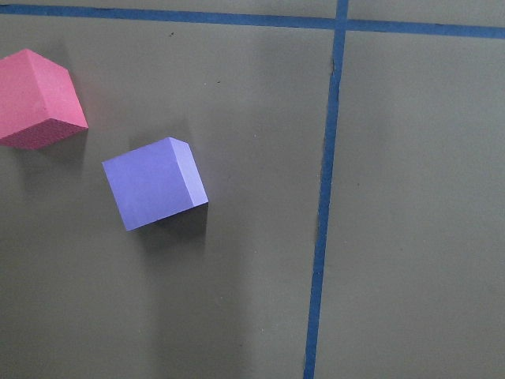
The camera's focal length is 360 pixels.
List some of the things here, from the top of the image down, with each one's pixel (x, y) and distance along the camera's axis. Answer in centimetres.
1. pink cube: [40, 107], 29.8 cm
2. purple cube: [161, 179], 28.9 cm

